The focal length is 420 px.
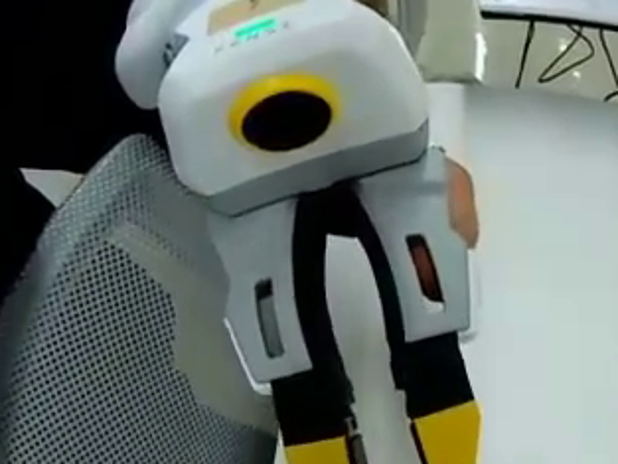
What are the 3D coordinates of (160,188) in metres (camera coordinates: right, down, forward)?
(-0.088, -0.029, 0.237)

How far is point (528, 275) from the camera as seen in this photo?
275mm

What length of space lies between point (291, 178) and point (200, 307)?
150 mm

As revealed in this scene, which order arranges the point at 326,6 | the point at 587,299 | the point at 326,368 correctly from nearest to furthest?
1. the point at 326,6
2. the point at 326,368
3. the point at 587,299

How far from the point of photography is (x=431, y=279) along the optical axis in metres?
0.129

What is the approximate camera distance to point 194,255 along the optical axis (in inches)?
9.99

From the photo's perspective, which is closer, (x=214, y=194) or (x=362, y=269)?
(x=214, y=194)

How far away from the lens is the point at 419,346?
0.119 metres

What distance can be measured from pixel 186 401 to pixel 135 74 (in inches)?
7.60

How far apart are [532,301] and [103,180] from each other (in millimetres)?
285

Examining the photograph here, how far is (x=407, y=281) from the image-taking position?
128 mm

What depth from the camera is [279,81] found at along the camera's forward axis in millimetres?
94

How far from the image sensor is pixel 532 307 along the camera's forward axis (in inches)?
10.17

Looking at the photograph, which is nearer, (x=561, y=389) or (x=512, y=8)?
(x=561, y=389)

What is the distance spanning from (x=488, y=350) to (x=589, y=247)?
12.7 centimetres

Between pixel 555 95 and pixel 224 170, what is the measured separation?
441mm

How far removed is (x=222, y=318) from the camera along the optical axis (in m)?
0.265

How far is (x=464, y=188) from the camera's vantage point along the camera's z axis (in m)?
0.141

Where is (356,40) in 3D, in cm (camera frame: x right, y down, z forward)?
(0.8, -4.5, 9.0)

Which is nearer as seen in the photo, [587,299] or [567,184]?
[587,299]

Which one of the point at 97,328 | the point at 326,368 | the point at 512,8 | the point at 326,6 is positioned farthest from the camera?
the point at 512,8

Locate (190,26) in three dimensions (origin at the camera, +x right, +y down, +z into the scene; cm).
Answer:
(-3.5, -5.9, 10.5)
